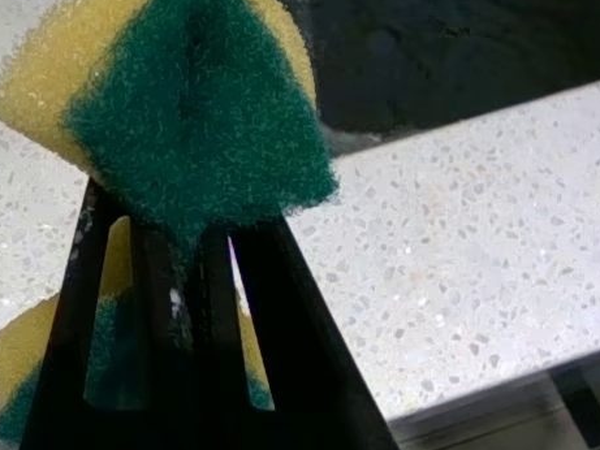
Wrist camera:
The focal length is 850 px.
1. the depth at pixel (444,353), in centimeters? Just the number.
31.6
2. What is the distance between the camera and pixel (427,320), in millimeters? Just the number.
320
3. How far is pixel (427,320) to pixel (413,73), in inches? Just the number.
14.2
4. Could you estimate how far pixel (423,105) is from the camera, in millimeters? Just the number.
636
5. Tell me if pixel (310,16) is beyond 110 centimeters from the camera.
No
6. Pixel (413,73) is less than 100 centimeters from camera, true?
Yes
